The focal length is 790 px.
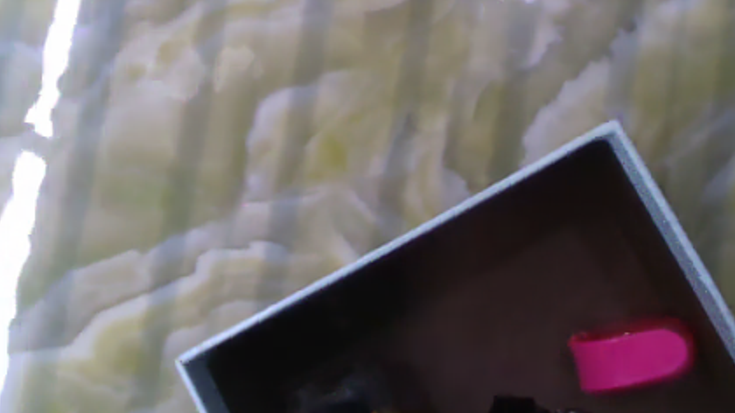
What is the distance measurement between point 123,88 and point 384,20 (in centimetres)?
10.3

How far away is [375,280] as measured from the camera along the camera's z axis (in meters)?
0.295

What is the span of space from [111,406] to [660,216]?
21.1 cm

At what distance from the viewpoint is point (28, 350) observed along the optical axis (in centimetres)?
31.3

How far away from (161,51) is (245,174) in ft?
0.189

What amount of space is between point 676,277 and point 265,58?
0.173m

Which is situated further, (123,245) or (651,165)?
(123,245)

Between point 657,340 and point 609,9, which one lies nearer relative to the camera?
point 657,340

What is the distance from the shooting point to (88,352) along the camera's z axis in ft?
1.018

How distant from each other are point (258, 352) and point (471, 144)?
0.111m

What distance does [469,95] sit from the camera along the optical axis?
29.6cm

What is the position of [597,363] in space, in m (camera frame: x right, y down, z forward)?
(0.075, 0.051, 0.254)

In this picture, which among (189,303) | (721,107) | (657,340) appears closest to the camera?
(657,340)

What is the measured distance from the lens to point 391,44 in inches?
11.86

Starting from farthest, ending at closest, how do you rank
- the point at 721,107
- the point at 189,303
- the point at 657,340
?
the point at 189,303
the point at 721,107
the point at 657,340

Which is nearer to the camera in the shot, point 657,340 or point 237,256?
point 657,340

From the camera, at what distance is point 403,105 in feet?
0.982

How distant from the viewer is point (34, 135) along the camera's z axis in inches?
12.50

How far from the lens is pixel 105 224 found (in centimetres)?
31.2

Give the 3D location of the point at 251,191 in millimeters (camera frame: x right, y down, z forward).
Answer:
(-44, -6, 305)

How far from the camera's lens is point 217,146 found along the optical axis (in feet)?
1.010

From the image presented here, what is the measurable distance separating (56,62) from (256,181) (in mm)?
90

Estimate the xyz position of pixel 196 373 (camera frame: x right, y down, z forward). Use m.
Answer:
(-0.049, 0.049, 0.239)
